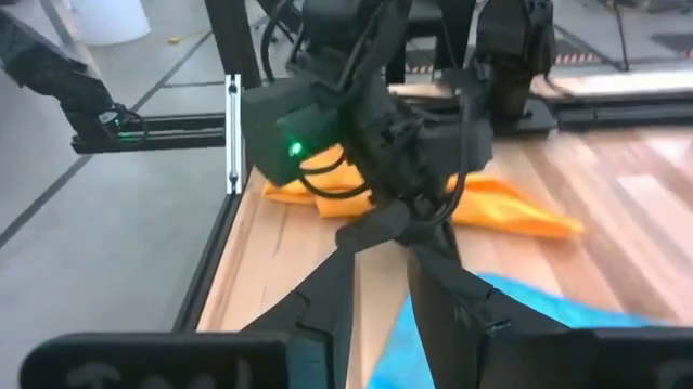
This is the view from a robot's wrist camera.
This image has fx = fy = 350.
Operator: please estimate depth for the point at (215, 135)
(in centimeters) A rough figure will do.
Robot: 52 cm
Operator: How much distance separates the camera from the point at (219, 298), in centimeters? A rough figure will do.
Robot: 32 cm
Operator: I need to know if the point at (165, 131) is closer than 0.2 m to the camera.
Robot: No
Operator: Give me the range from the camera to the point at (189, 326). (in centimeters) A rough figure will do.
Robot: 30 cm
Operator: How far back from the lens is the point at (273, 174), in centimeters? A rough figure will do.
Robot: 26 cm
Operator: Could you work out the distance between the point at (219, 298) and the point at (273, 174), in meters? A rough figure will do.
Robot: 0.14 m
